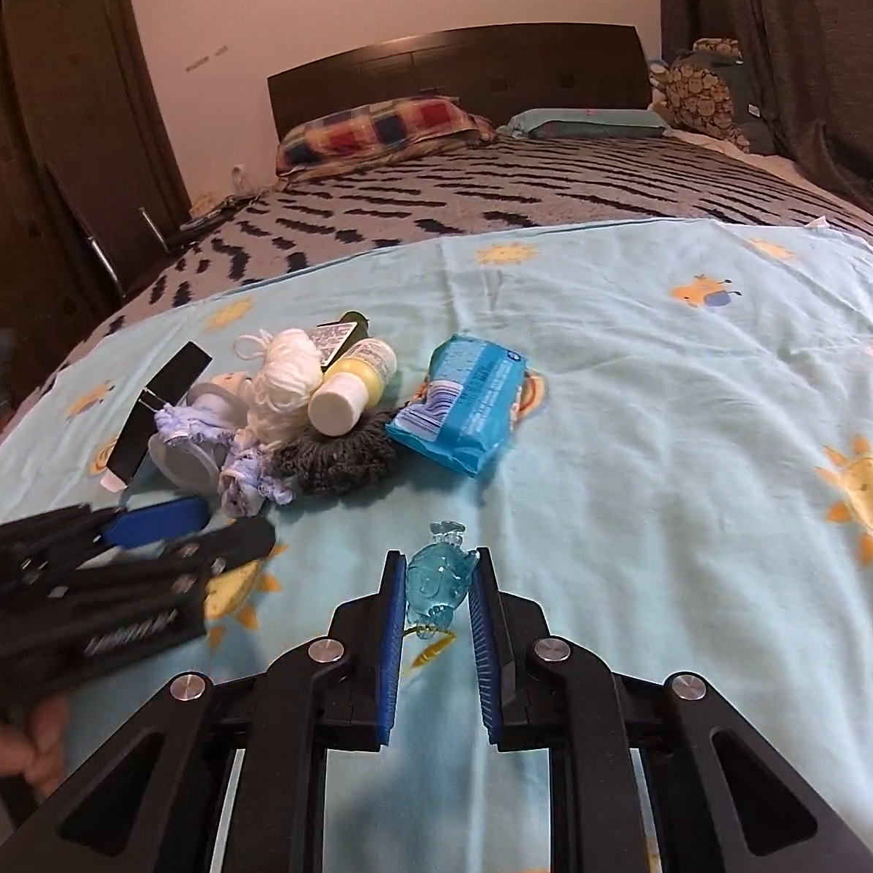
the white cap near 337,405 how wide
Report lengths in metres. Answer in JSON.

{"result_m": 0.022}

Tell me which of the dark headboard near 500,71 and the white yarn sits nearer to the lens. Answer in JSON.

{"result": "white yarn"}

